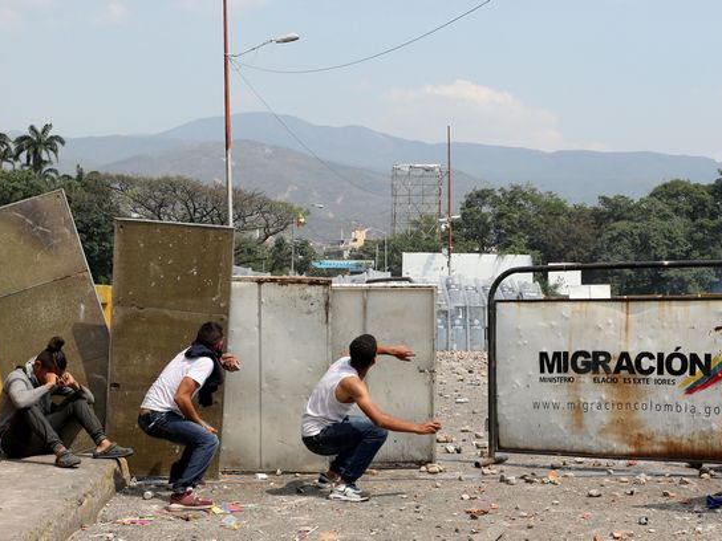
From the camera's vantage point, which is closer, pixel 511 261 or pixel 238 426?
pixel 238 426

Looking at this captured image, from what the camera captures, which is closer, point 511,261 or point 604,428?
point 604,428

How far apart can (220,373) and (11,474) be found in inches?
63.6

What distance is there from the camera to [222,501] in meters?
7.87

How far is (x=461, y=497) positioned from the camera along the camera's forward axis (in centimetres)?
788

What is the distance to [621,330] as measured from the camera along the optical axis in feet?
28.6

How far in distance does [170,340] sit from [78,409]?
34.9 inches

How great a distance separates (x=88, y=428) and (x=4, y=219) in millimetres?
2234

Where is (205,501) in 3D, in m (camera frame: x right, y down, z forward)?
(-1.11, 1.64, 7.55)

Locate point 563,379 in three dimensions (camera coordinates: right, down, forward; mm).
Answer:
(1702, 921, 8901)

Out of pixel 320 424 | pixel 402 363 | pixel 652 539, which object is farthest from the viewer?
pixel 402 363

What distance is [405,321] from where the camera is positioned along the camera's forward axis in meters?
9.17

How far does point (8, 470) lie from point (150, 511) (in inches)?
43.0

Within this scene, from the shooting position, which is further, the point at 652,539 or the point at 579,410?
the point at 579,410

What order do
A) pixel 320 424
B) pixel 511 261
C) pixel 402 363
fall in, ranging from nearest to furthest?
pixel 320 424 → pixel 402 363 → pixel 511 261

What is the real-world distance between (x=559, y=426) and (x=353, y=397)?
7.21ft

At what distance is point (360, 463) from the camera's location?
7829 millimetres

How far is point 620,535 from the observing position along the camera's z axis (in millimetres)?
6594

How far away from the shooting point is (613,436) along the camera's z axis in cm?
876

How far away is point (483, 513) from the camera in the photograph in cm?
734

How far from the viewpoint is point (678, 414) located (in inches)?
338

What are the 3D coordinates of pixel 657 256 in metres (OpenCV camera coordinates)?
(21.57, -1.01, 76.86)

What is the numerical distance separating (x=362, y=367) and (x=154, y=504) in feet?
5.86
